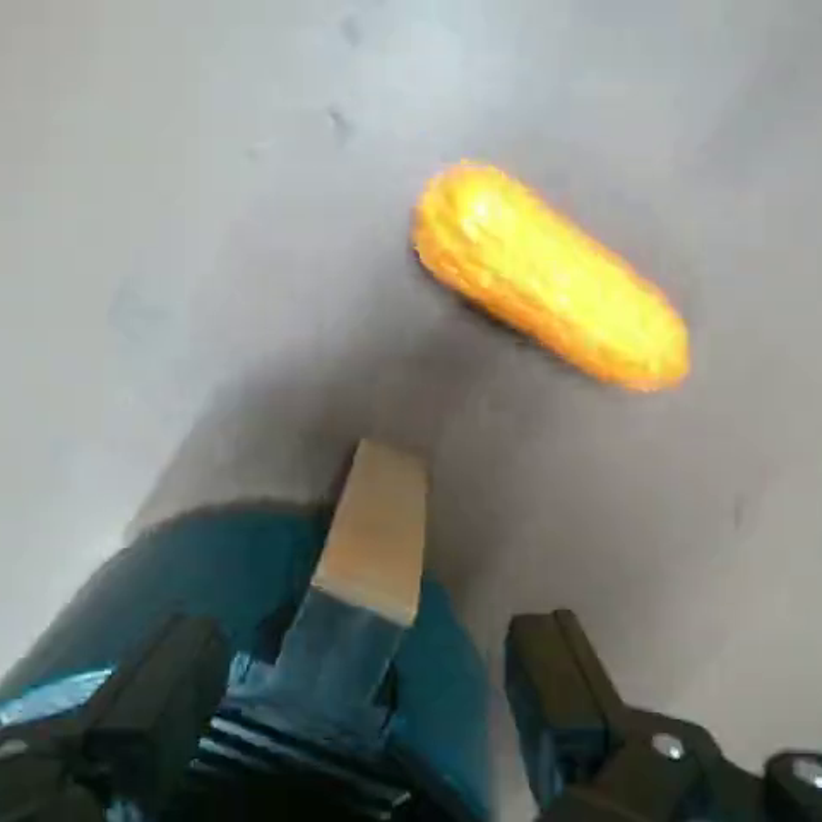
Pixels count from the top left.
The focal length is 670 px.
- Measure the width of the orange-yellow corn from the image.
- Just about 1.7 inches.
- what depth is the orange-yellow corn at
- The camera is 9.6 inches from the orange-yellow corn.
